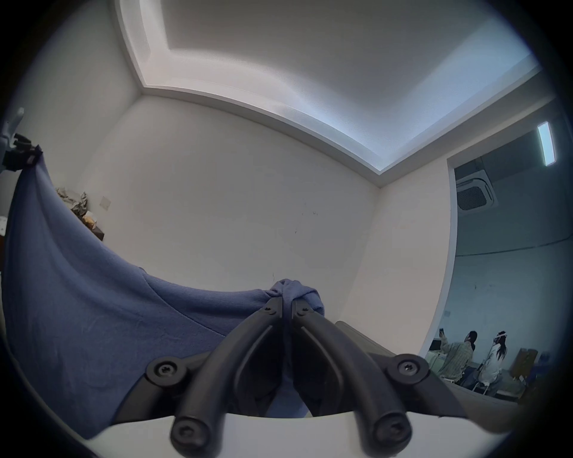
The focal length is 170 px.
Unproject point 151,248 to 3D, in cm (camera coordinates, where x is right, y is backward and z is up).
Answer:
(-109.7, -109.6, -15.2)

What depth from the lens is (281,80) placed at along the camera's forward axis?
122.6 cm

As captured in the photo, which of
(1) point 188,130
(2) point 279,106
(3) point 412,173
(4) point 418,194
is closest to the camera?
(4) point 418,194

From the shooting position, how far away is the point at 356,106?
4.088 feet

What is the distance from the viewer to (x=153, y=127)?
1215mm

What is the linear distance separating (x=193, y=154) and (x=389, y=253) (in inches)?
71.60

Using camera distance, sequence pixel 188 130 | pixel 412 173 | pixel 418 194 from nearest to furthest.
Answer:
pixel 418 194 < pixel 412 173 < pixel 188 130

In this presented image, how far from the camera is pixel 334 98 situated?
4.110 feet

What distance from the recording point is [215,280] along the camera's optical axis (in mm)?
1172

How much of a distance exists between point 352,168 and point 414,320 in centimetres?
141.7

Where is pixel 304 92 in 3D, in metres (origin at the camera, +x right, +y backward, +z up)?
(0.182, -1.295, 1.329)

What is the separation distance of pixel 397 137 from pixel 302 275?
1625mm

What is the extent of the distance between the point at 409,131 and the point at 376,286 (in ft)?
4.77

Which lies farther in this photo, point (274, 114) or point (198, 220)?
point (274, 114)

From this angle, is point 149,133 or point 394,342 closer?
point 394,342

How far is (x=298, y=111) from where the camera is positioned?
4.709ft

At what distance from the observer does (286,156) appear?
143.7cm

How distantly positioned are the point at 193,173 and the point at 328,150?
1224 millimetres

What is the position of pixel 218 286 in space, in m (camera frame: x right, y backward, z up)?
(-0.508, -1.171, -0.425)

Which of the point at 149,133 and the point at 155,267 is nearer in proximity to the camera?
the point at 155,267

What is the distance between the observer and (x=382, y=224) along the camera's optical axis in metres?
1.36

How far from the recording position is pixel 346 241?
4.709ft

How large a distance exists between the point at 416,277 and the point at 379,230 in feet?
2.07
